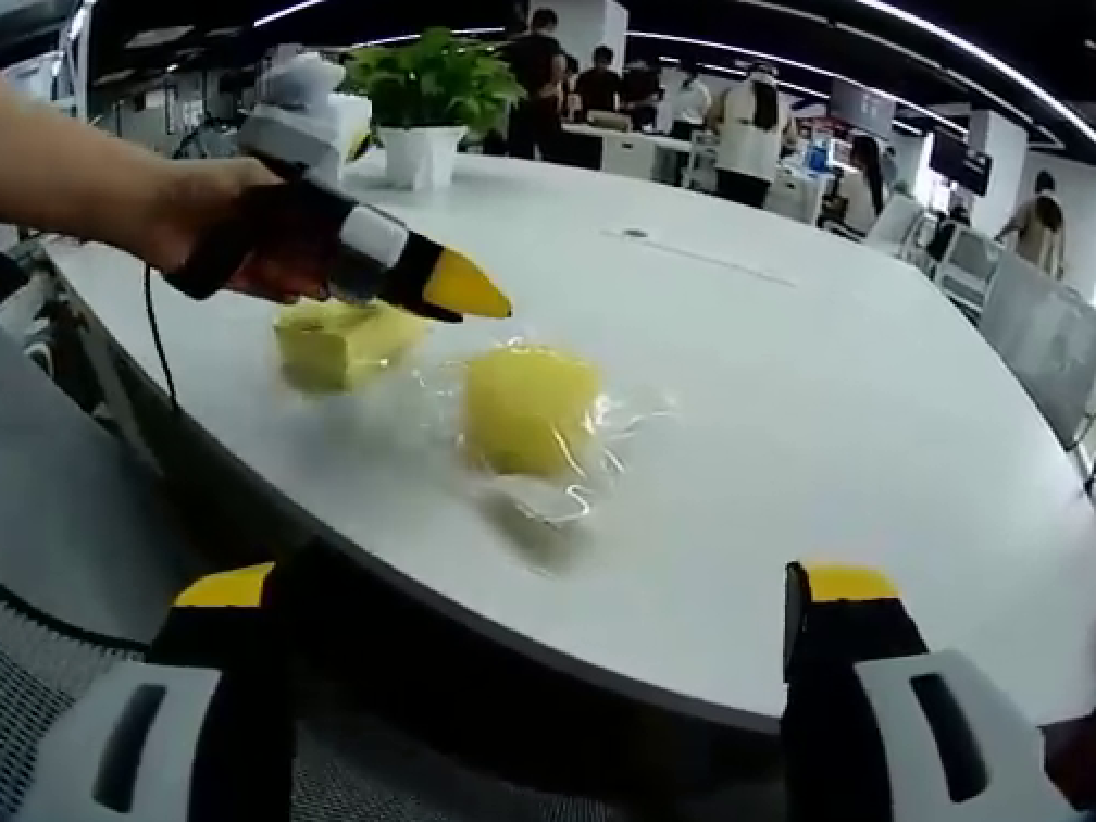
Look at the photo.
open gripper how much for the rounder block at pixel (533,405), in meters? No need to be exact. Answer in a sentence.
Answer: A grasp on the rounder block at pixel (533,405) requires a jaw opening of about 0.07m.
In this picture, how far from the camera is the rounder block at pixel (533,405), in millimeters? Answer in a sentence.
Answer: The distance between the lens and the rounder block at pixel (533,405) is 240mm.
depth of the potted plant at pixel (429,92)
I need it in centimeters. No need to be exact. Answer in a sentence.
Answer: The estimated depth of the potted plant at pixel (429,92) from the camera is 68cm.
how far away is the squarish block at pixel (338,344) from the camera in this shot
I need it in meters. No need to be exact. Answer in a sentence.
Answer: Along the camera's viewing axis, the squarish block at pixel (338,344) is 0.28m out.
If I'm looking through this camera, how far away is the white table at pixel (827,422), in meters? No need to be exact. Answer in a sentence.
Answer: The estimated depth of the white table at pixel (827,422) from the camera is 0.30m.
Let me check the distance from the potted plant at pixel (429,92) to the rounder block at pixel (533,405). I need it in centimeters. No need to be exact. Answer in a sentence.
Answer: The vector from the potted plant at pixel (429,92) to the rounder block at pixel (533,405) has a length of 70cm.
